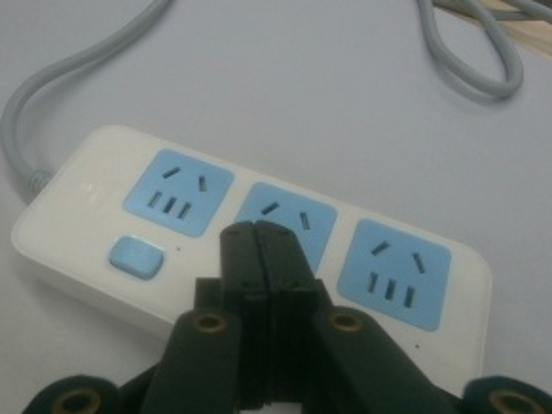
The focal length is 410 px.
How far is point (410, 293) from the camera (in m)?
0.139
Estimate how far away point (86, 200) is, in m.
0.160
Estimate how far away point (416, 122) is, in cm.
22.4
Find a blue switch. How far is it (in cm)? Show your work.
Position in the image: (135, 257)
Edge pixels: (112, 247), (160, 268)
Apparent size = √((160 − 112)² + (268 − 247)²) = 52 px
Real size ≈ 1.9 cm
Distance = focal length × real size / apparent size = 410 × 1.9 / 52 = 15.0 cm
